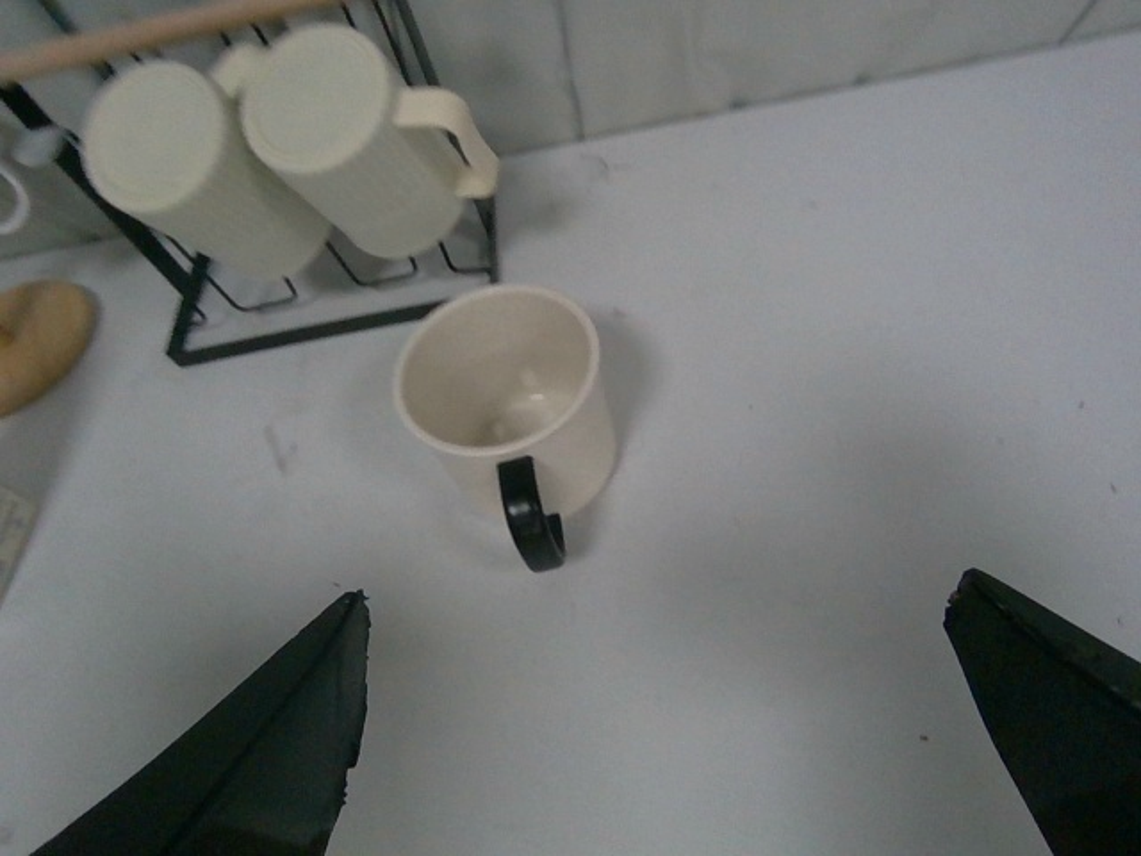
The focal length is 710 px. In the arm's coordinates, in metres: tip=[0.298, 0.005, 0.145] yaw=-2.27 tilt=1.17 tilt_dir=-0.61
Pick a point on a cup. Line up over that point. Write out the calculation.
Cup: at (507, 391)
Going straight down, the gripper lands at: (696, 829)
Offset right in the image ≈ -0.086 m
Offset up in the image ≈ 0.219 m
Image right, in the arm's axes = (cos(yaw), sin(yaw)) = (cos(-2.27), sin(-2.27)) = (-0.644, -0.765)
Image up, in the arm's axes = (-sin(yaw), cos(yaw)) = (0.765, -0.644)
Move = offset right × image right + offset up × image up = -0.086 × (-0.644, -0.765) + 0.219 × (0.765, -0.644) = (0.223, -0.075) m
Goal = tip + move = (0.298, 0.005) + (0.223, -0.075) = (0.521, -0.070) m
Length of the move = √(0.223² + (-0.075)²) = 0.235 m
Lined up before moving (within 0.02 m)? 0.235 ≥ 0.02, so no
